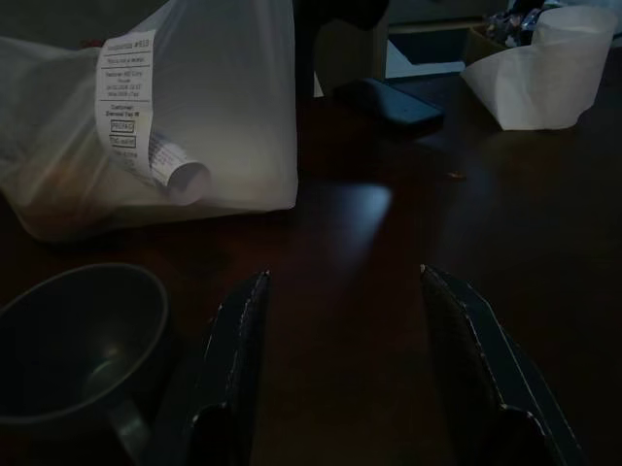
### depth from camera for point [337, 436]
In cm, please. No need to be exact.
The camera is 21 centimetres from point [337, 436].

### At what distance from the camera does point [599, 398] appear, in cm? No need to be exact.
Maybe 22 centimetres.

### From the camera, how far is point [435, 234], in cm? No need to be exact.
I'd estimate 33 centimetres.

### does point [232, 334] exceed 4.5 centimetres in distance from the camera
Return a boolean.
True

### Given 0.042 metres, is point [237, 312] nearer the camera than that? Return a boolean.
False

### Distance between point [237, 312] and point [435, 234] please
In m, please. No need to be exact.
roughly 0.28 metres

